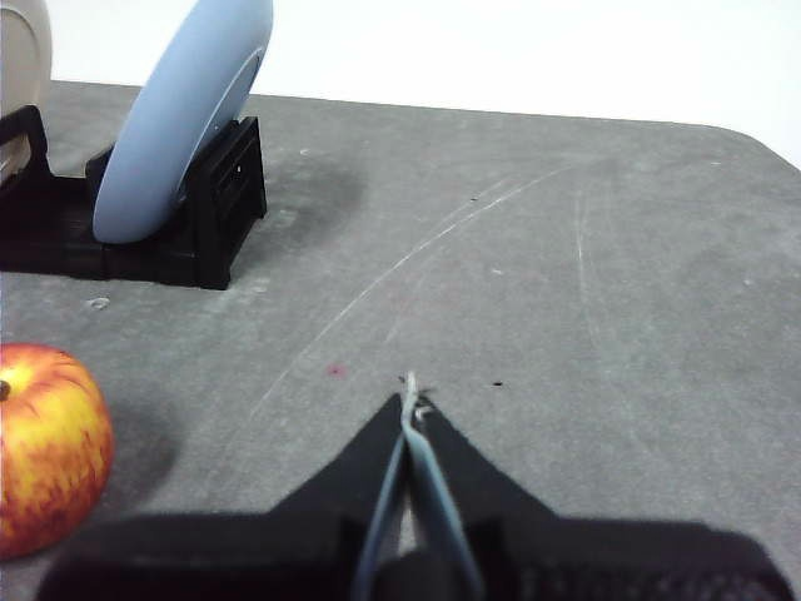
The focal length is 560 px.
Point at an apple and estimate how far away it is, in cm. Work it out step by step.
Location: (56, 437)
Edge pixels: (56, 349), (56, 540)
Size in the image = 540 − 349 = 191 px
Physical size ≈ 7.1 cm
Depth = focal length × physical size / size in the image = 560 × 7.1 / 191 = 20.8 cm
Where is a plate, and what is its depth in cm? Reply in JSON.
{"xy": [195, 90], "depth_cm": 28.8}
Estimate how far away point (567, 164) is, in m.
0.599
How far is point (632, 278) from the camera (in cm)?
41.2
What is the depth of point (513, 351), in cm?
33.4
